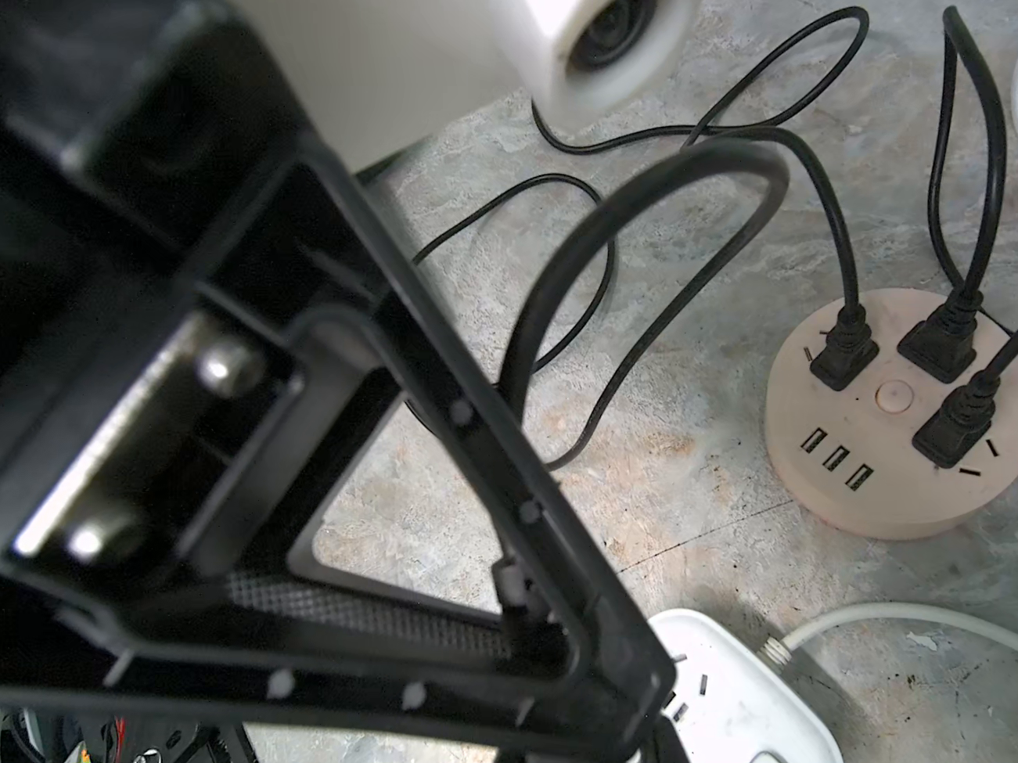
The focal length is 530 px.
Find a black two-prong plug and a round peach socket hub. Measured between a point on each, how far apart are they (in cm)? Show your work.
Black two-prong plug: at (936, 346), depth ~ 22.8 cm
Round peach socket hub: at (852, 469), depth ~ 23.4 cm
Offset across the image ~ 6.0 cm
Depth offset = 23.4 - 22.8 = 0.6 cm
Distance = sqrt(offset across the image**2 + depth offset**2) = sqrt(6.0**2 + 0.6**2) = 6.0 cm
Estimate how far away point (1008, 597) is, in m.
0.228
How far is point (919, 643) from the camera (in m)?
0.231
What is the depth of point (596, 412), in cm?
30.5
